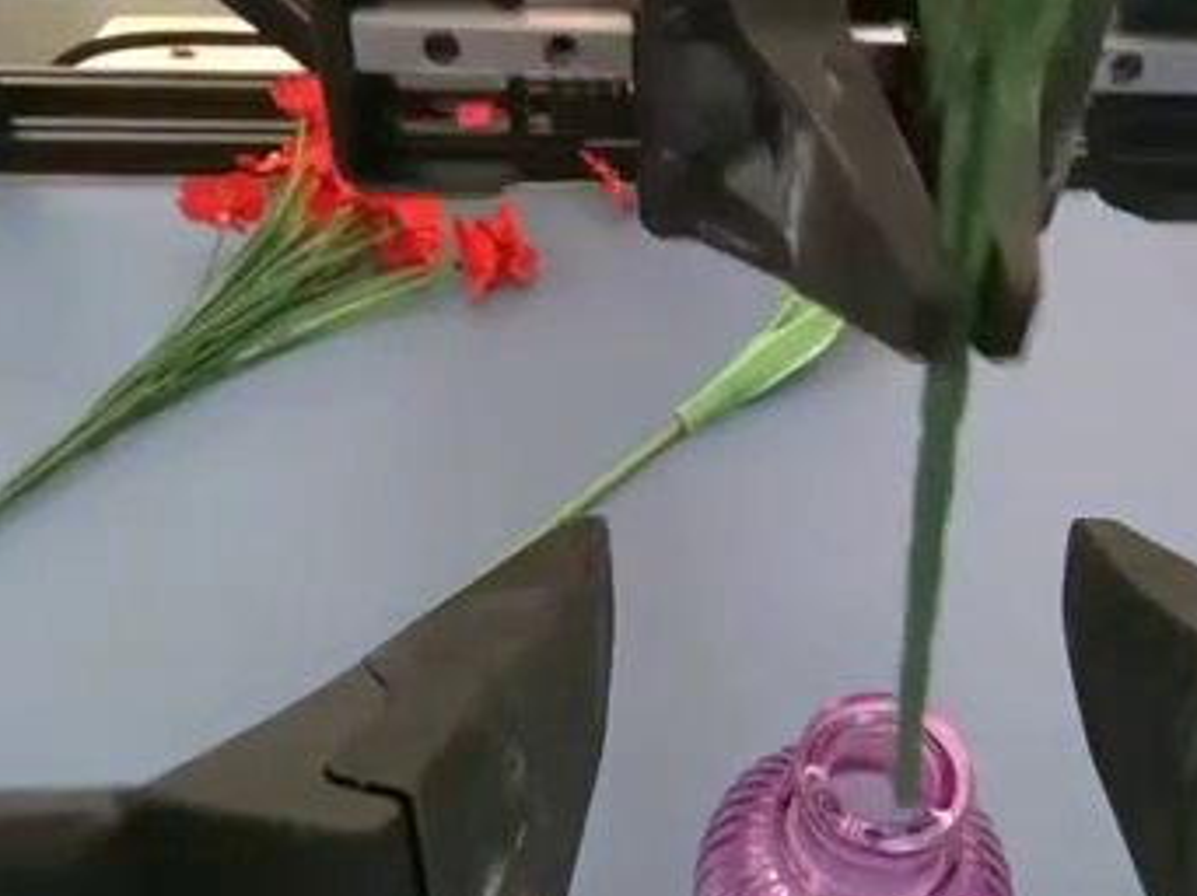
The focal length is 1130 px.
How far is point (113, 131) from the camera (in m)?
0.53
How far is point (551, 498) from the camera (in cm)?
39.5
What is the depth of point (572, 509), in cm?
39.0
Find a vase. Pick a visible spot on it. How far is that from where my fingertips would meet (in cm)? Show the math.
Where the fingertips would meet: at (848, 570), depth ≈ 10.9 cm
Vase: at (852, 887), depth ≈ 19.1 cm
Forward = object depth − fingertip depth = 19.1 − 10.9 = 8.2 cm
Right of the fingertips ≈ 0.9 cm
Down from the fingertips ≈ 6.8 cm
Straight-line distance = √(forward² + right² + down²) = √(8.2² + 0.9² + 6.8²) = 10.7 cm
